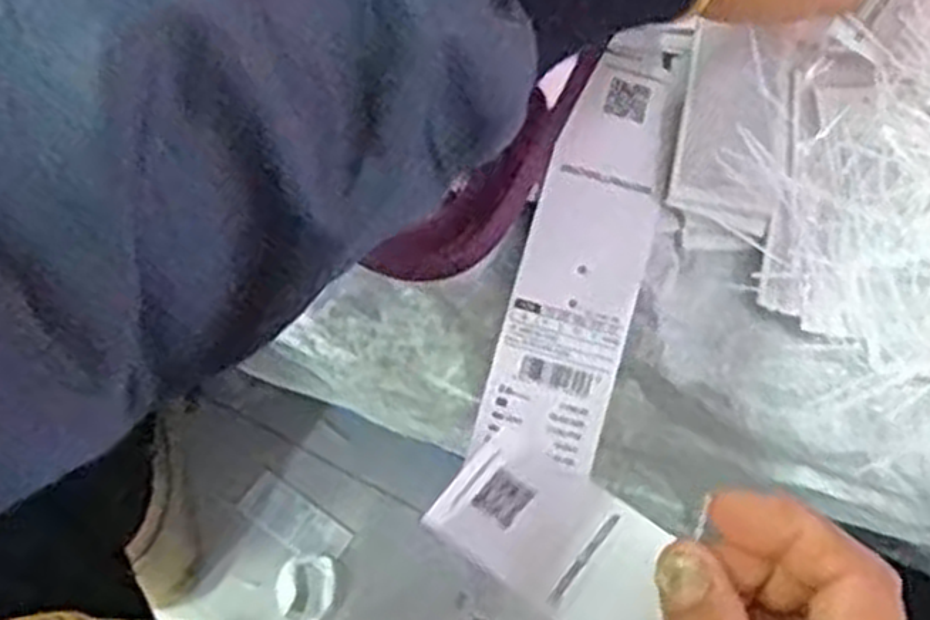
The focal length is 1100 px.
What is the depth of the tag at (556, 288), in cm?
40.9
